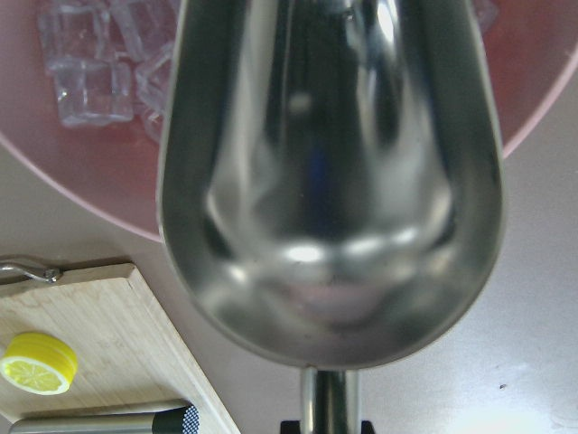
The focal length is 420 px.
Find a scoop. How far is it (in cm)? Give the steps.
Pixel: (330, 185)
Endpoints: (159, 187), (501, 187)
Span in pixels = 501 − 159 = 342 px
Real span ≈ 10.8 cm
Depth = focal length × real span ÷ span in pixels = 420 × 10.8 ÷ 342 = 13.3 cm
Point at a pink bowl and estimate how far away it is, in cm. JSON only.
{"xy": [103, 167], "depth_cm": 18.0}
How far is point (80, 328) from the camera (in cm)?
34.1
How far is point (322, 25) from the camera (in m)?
0.13
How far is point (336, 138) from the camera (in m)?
0.13
